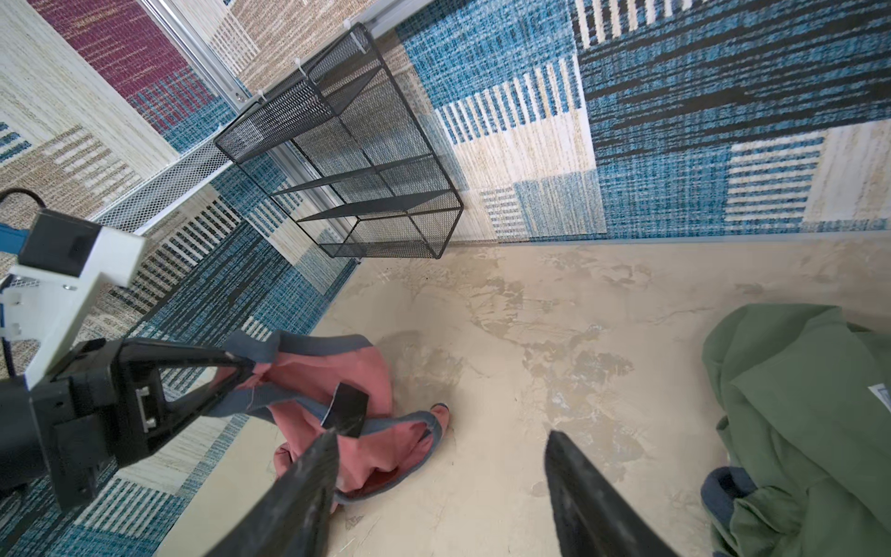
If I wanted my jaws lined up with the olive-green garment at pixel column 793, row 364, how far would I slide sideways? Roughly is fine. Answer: Around 10 in to the right.
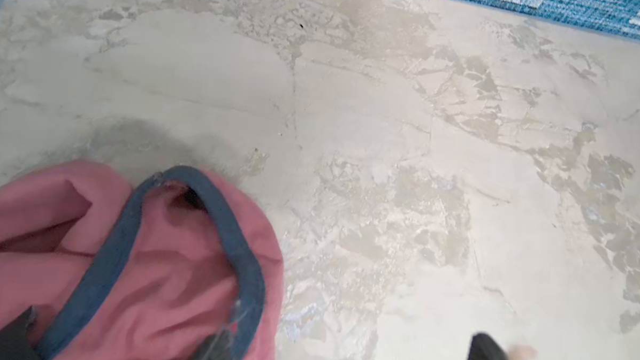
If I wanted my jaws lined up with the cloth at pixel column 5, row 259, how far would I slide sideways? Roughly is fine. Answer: Around 7 in to the left.
